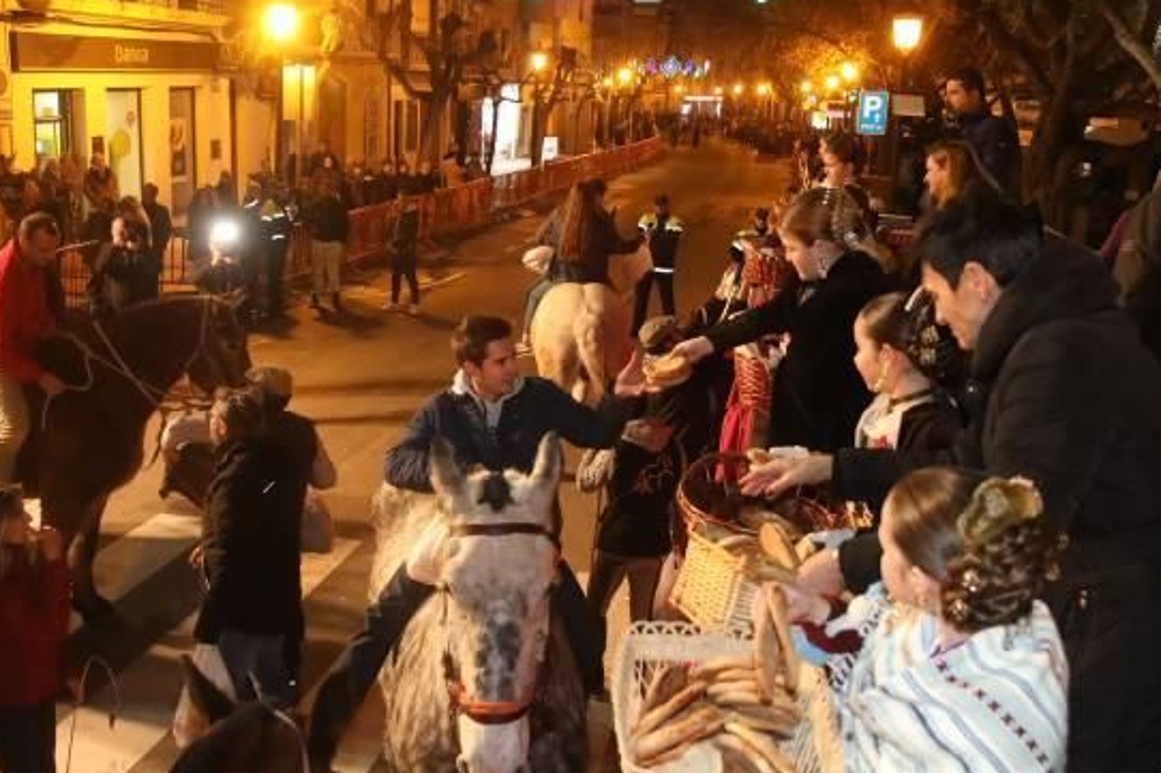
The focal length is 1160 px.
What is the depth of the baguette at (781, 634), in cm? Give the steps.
Edges: (771, 583), (786, 688)
Real size ≈ 34.1 cm
Size in pixels = √((786 - 771)² + (688 - 583)²) = 106 px
Distance from the camera = focal length × real size / size in pixels = 1160 × 34.1 / 106 = 373.2 cm
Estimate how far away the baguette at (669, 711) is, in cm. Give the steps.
Edges: (635, 726), (696, 726)
Real size ≈ 21.1 cm
Size in pixels = 696 - 635 = 61 px
Distance from the camera = focal length × real size / size in pixels = 1160 × 21.1 / 61 = 401.2 cm
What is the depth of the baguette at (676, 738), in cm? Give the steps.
Edges: (632, 746), (720, 731)
Real size ≈ 29.8 cm
Size in pixels = √((720 - 632)² + (746 - 731)²) = 89 px
Distance from the camera = focal length × real size / size in pixels = 1160 × 29.8 / 89 = 388.4 cm
